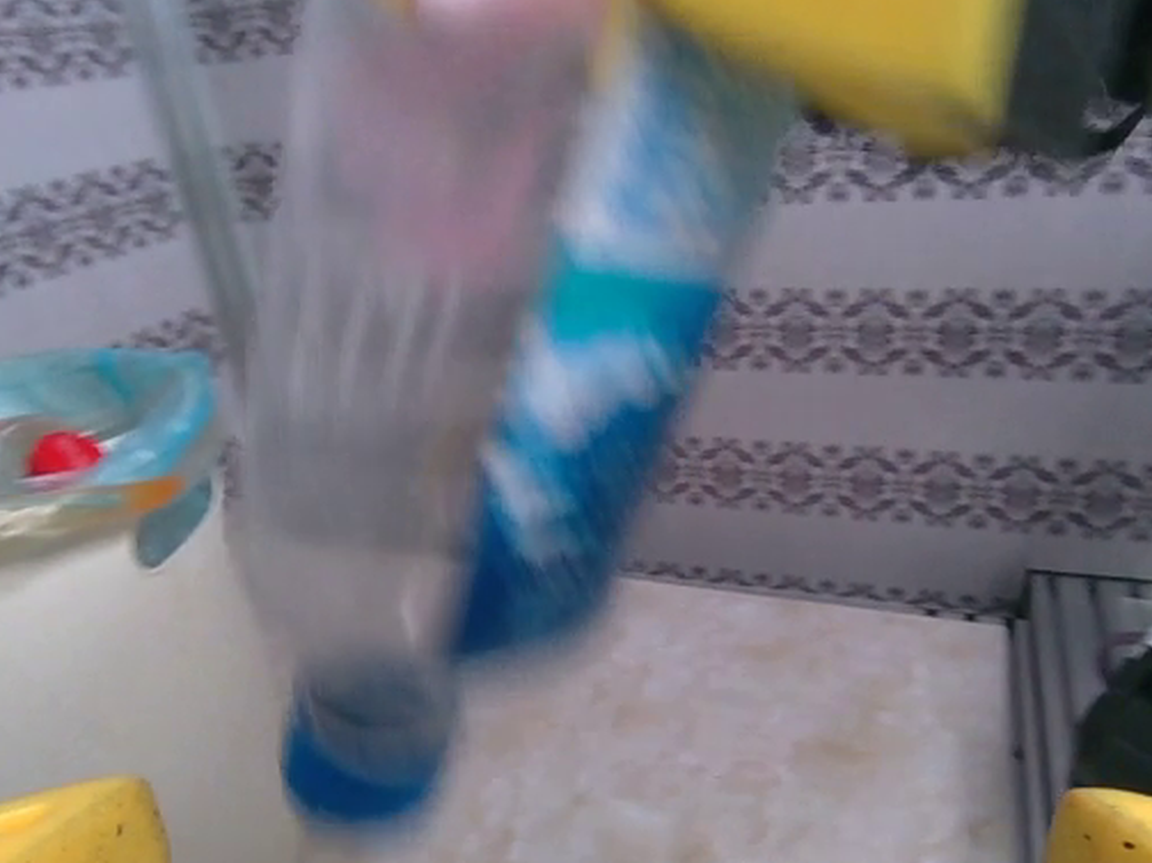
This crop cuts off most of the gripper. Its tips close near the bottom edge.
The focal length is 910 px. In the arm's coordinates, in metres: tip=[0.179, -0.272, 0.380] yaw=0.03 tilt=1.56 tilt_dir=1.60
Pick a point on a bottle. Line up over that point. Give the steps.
Bottle: at (440, 81)
Going straight down, the gripper lands: below the image
Gap right in the image ≈ -0.009 m
Gap up in the image ≈ 0.028 m
Image right, in the arm's axes = (cos(yaw), sin(yaw)) = (cos(0.03), sin(0.03)) = (1.000, 0.030)
Image up, in the arm's axes = (-sin(yaw), cos(yaw)) = (-0.030, 1.000)
Move = gap right × image right + gap up × image up = -0.009 × (1.000, 0.030) + 0.028 × (-0.030, 1.000) = (-0.010, 0.028) m
Target = tip + move = (0.179, -0.272) + (-0.010, 0.028) = (0.169, -0.244) m
Distance to move = √((-0.010)² + 0.028²) = 0.030 m
Lined up already (within 0.02 m)? 0.030 ≥ 0.02, so no
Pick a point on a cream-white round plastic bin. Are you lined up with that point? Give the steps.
Cream-white round plastic bin: at (69, 664)
Going straight down, the gripper lands: below the image
Gap right in the image ≈ -0.231 m
Gap up in the image ≈ 0.229 m
Image right, in the arm's axes = (cos(yaw), sin(yaw)) = (cos(0.03), sin(0.03)) = (1.000, 0.030)
Image up, in the arm's axes = (-sin(yaw), cos(yaw)) = (-0.030, 1.000)
Move = gap right × image right + gap up × image up = -0.231 × (1.000, 0.030) + 0.229 × (-0.030, 1.000) = (-0.238, 0.222) m
Target = tip + move = (0.179, -0.272) + (-0.238, 0.222) = (-0.059, -0.050) m
Distance to move = √((-0.238)² + 0.222²) = 0.325 m
Lined up (within 0.02 m)? 0.325 ≥ 0.02, so no
